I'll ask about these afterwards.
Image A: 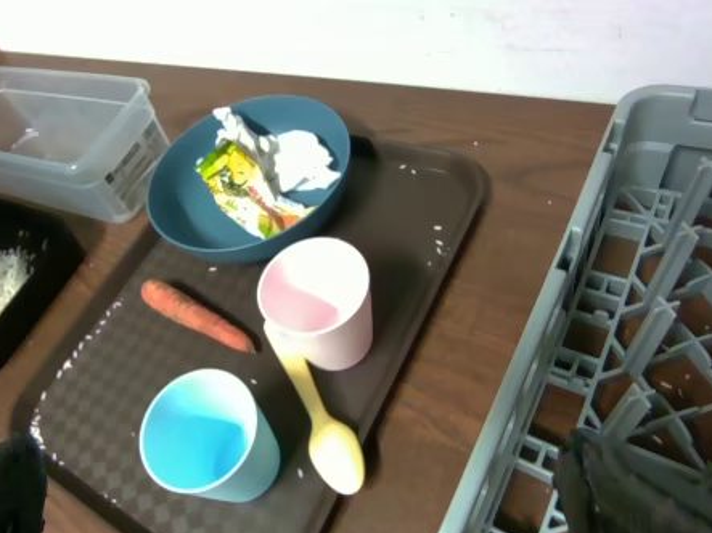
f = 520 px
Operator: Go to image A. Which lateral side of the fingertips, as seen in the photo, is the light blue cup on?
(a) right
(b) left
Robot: b
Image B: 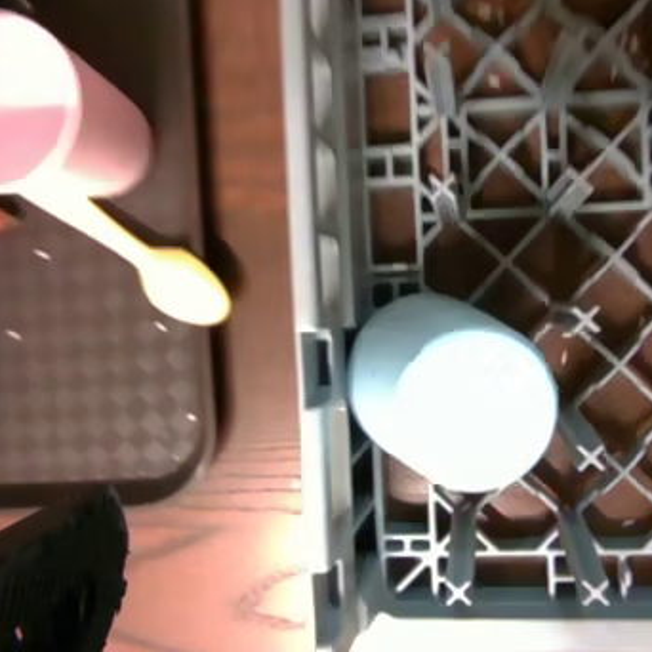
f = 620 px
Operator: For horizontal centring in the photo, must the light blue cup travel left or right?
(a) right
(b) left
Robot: b
